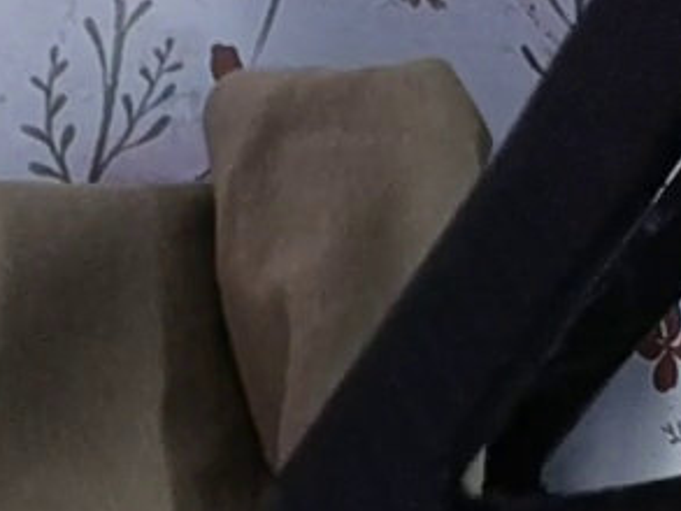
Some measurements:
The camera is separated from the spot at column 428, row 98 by four inches.
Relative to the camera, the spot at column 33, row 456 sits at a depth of three inches.
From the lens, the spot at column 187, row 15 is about five inches away.
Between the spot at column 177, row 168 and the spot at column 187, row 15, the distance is one inch.
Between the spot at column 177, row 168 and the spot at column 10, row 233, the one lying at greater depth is the spot at column 177, row 168.
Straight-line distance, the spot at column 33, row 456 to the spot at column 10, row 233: one inch.
